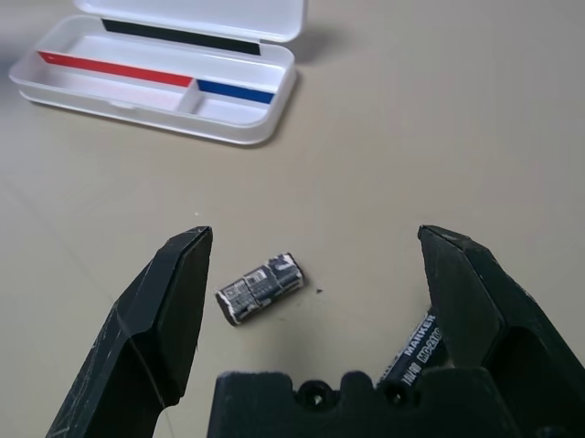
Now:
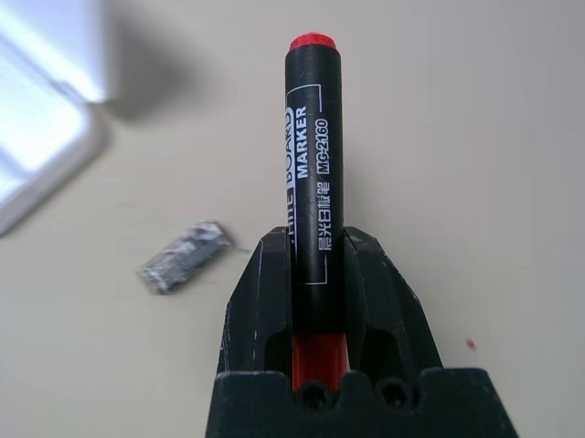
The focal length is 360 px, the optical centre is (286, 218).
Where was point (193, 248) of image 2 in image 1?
[263, 276]
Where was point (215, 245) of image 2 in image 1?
[286, 276]
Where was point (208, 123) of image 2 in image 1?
[289, 169]
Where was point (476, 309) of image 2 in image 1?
out of view
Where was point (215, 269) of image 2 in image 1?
[285, 305]
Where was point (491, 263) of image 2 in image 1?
out of view
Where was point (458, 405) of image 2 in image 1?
on the gripper
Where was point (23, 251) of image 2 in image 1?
[109, 272]
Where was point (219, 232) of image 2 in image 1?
[293, 264]
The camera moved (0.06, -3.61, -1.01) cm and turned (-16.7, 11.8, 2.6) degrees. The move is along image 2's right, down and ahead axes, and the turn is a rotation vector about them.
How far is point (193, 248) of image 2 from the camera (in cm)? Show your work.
Match in image 1: (263, 276)
Lens distortion: small
Without the rotation = (263, 276) rotated by (16.7, -11.8, -2.6) degrees = (187, 173)
Shift in y = 173 − 248 = -75 px
Pixels from centre = 173 − 218 = -45 px
Depth = (focal length × move down − pixels from centre × move ahead) ÷ shift = (360 × (-3.61) − (-45) × (-1.01)) ÷ (-75) = (-1299.6 − 45.45) ÷ (-75) = -1345.05 ÷ (-75) = 17.9 cm
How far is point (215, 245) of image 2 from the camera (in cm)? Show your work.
Match in image 1: (286, 276)
Lens distortion: small
Without the rotation = (286, 276) rotated by (16.7, -11.8, -2.6) degrees = (211, 172)
Shift in y = 172 − 245 = -73 px
Pixels from centre = 172 − 218 = -46 px
Depth = (focal length × move down − pixels from centre × move ahead) ÷ shift = (360 × (-3.61) − (-46) × (-1.01)) ÷ (-73) = (-1299.6 − 46.46) ÷ (-73) = -1346.06 ÷ (-73) = 18.4 cm
